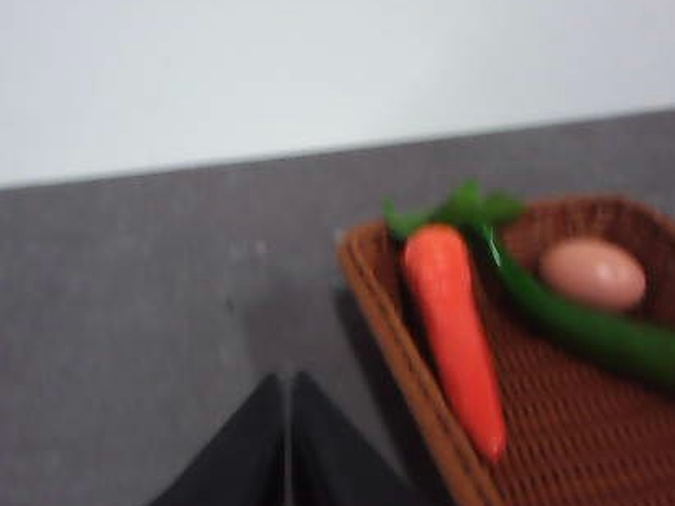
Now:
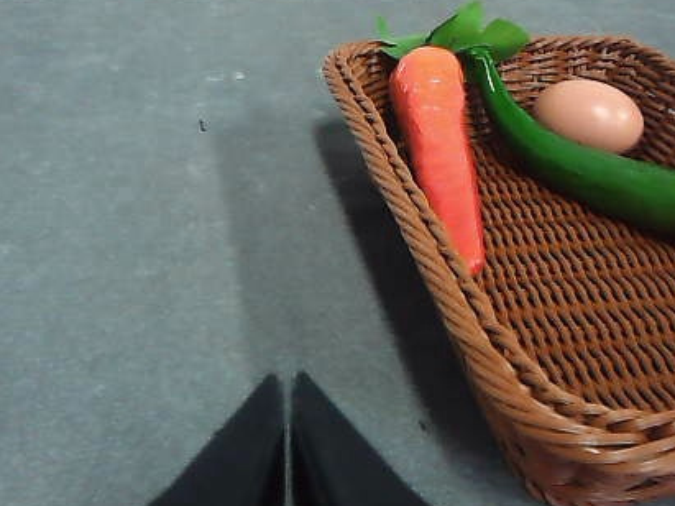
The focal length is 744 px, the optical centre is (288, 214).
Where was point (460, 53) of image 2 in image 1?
[462, 226]
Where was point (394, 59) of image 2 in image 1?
[402, 240]
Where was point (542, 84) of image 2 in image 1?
[545, 243]
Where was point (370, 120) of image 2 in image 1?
[383, 311]
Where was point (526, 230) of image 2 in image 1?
[540, 401]
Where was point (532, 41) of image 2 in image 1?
[530, 206]
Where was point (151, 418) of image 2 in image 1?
out of view
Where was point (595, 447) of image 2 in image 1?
out of view
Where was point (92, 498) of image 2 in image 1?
out of view
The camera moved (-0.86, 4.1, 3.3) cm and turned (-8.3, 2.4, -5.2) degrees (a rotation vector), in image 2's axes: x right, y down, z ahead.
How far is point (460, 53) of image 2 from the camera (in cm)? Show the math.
Same point in image 1: (462, 226)
Lens distortion: small
With the camera's turn undone = (462, 226) rotated by (8.3, -2.4, 5.2) degrees = (434, 133)
Disparity in y = 133 − 53 = 80 px
Pixels from centre = 133 − 214 = -81 px
Depth = (focal length × move down − pixels from centre × move ahead) ÷ disparity = (744 × 4.1 − (-81) × 3.3) ÷ 80 = (3050.4 − (-267.3)) ÷ 80 = 3317.7 ÷ 80 = 41.5 cm
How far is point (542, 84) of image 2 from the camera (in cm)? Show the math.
Same point in image 1: (545, 243)
Lens distortion: small
With the camera's turn undone = (545, 243) rotated by (8.3, -2.4, 5.2) degrees = (512, 157)
Disparity in y = 157 − 84 = 73 px
Pixels from centre = 157 − 214 = -57 px
Depth = (focal length × move down − pixels from centre × move ahead) ÷ disparity = (744 × 4.1 − (-57) × 3.3) ÷ 73 = (3050.4 − (-188.1)) ÷ 73 = 3238.5 ÷ 73 = 44.4 cm
